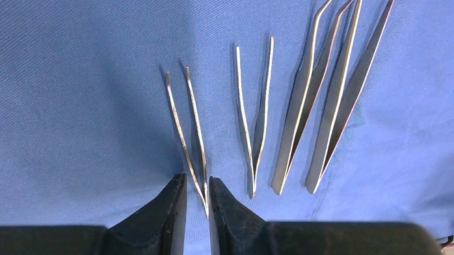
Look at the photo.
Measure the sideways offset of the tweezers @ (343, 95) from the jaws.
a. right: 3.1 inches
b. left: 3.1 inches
a
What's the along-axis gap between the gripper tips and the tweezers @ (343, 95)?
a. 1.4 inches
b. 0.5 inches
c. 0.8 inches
a
